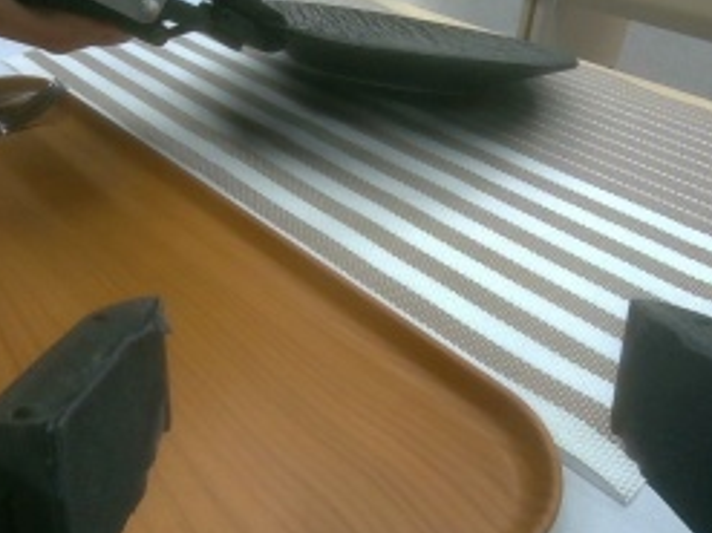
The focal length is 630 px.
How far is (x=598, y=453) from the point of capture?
0.625 feet

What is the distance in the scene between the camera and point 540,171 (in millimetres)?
322

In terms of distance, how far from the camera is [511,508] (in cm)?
17.2

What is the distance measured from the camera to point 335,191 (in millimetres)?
300

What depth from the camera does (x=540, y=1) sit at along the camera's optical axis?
1819 mm

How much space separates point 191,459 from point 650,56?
1.786 m

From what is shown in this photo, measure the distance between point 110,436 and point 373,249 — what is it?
0.198 metres

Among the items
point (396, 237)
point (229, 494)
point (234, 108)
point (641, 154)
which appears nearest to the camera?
point (229, 494)

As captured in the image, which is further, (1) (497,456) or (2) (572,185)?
(2) (572,185)

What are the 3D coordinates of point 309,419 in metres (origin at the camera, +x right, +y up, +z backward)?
(-0.015, -0.048, -0.193)

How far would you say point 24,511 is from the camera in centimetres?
6.2

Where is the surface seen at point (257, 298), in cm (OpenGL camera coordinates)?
(-3.7, -1.2, -23.5)

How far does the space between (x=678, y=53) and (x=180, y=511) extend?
1775 mm

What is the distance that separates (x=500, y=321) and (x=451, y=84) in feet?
0.600

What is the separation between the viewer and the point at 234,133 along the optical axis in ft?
1.118

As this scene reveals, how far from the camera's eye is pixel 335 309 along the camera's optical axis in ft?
0.755

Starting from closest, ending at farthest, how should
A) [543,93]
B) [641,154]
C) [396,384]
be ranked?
[396,384] → [641,154] → [543,93]

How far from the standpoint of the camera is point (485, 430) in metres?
0.192

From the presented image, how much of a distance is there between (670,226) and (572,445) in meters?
0.142

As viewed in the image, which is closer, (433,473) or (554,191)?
(433,473)

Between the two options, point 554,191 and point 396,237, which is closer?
point 396,237

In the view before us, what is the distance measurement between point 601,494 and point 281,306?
122 millimetres

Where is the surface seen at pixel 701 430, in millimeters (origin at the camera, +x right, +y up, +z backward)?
(45, -21, -82)
